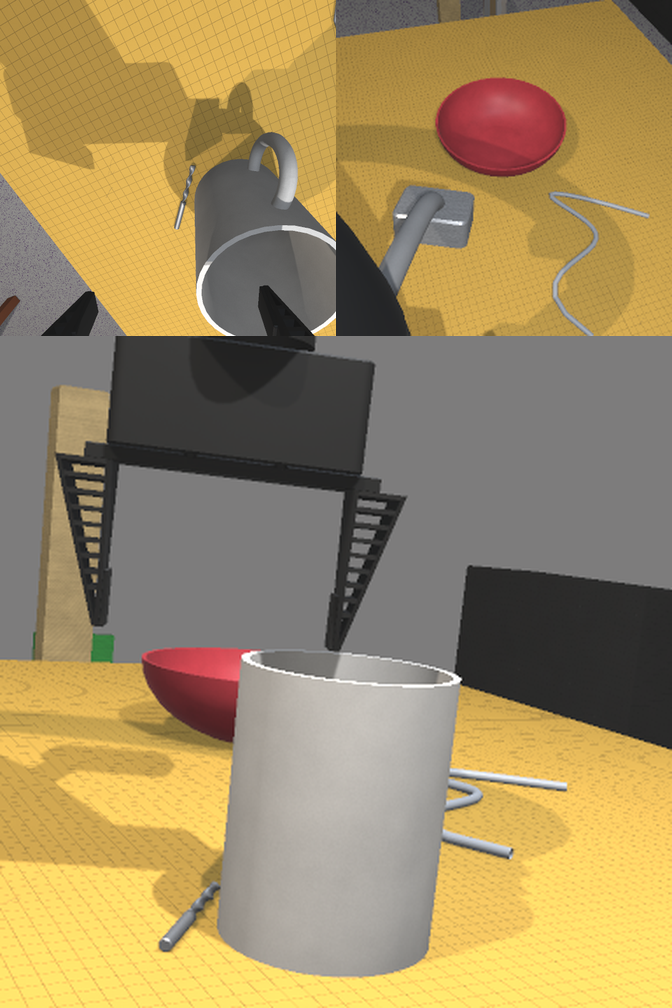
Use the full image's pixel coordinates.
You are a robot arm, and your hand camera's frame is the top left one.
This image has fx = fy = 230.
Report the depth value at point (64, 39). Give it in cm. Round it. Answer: 20 centimetres
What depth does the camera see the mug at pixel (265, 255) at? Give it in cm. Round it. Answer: 20 centimetres
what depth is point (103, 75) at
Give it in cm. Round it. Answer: 20 centimetres
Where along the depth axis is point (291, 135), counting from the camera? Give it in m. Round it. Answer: 0.20 metres
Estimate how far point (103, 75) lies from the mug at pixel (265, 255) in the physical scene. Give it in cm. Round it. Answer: 21 centimetres
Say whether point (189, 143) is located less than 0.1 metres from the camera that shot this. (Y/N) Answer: N
